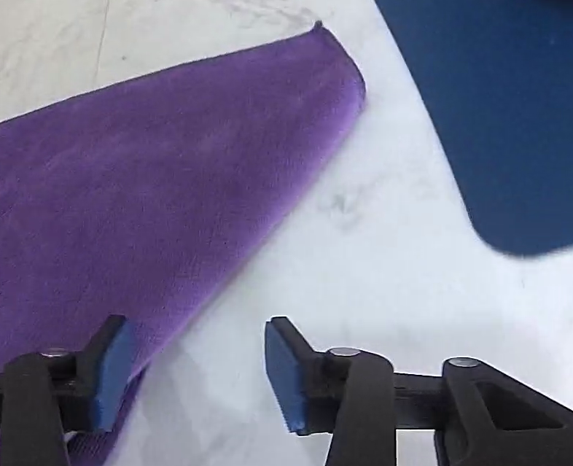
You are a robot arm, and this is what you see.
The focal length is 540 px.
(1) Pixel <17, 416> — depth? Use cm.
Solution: 7.0 centimeters.
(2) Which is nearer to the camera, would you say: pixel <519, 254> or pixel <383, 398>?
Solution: Pixel <383, 398>.
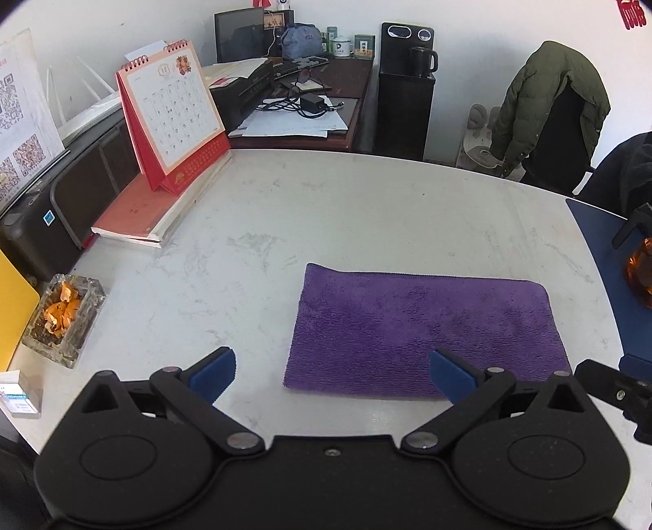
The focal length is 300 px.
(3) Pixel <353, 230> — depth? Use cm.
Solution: 45.3 centimeters.
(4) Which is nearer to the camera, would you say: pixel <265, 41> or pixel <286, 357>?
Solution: Pixel <286, 357>.
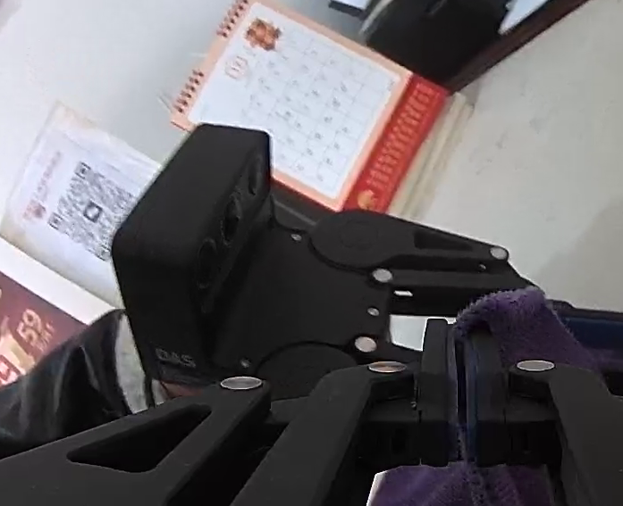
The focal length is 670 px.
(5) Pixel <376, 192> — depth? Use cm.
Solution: 69.5 centimeters.
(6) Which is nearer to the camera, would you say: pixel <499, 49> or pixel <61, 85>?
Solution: Pixel <499, 49>.
